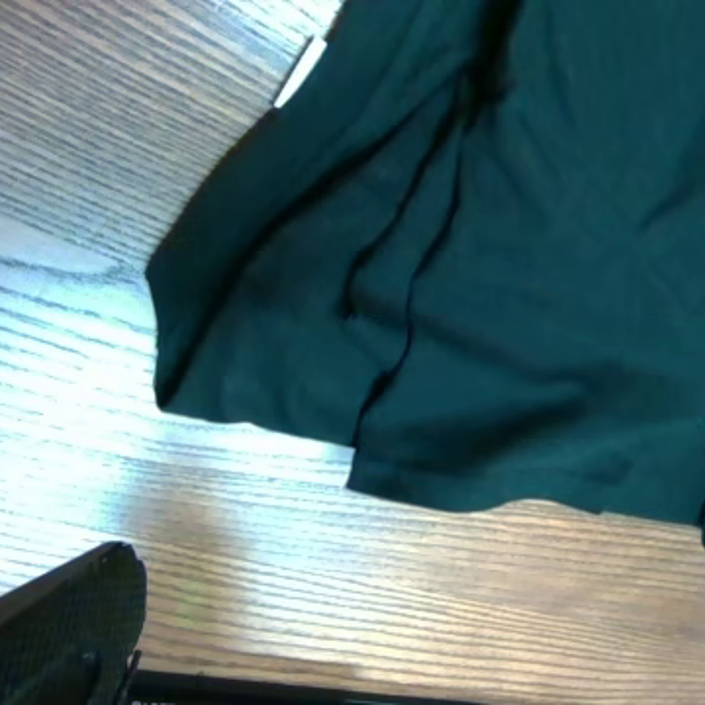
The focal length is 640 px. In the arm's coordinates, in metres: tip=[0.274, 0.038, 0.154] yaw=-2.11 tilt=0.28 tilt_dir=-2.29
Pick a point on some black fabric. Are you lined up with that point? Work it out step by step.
Black fabric: at (535, 271)
Spot straight below the gripper: (330, 247)
Offset right in the picture ≈ 0.076 m
Offset up in the picture ≈ -0.015 m
Picture right, in the arm's axes = (cos(yaw), sin(yaw)) = (cos(-2.11), sin(-2.11)) = (-0.513, -0.858)
Picture up, in the arm's axes = (-sin(yaw), cos(yaw)) = (0.858, -0.513)
Move = offset right × picture right + offset up × picture up = 0.076 × (-0.513, -0.858) + (-0.015) × (0.858, -0.513) = (-0.052, -0.058) m
Target = tip + move = (0.274, 0.038) + (-0.052, -0.058) = (0.222, -0.020) m
Distance to move = √((-0.052)² + (-0.058)²) = 0.078 m
Lined up (within 0.02 m)? 0.078 ≥ 0.02, so no
